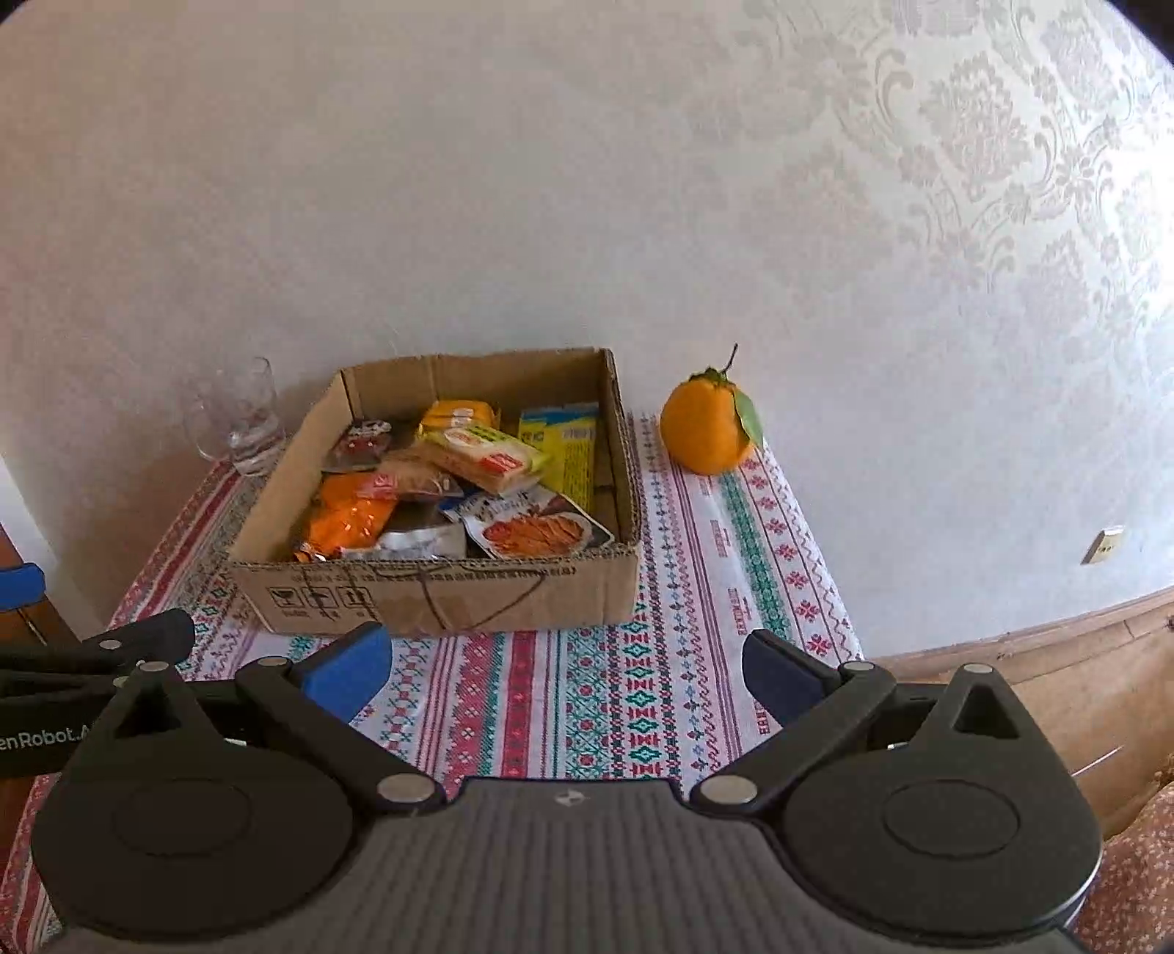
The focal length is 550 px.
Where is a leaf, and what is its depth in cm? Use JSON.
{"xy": [748, 417], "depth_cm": 42.4}
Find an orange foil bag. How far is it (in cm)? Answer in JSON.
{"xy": [345, 516], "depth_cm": 36.7}
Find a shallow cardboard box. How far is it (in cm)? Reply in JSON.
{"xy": [441, 595], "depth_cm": 29.7}
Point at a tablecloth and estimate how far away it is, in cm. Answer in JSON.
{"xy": [645, 698], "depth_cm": 29.4}
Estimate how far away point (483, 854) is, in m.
0.043
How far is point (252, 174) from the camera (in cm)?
36.5
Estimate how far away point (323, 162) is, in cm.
36.9
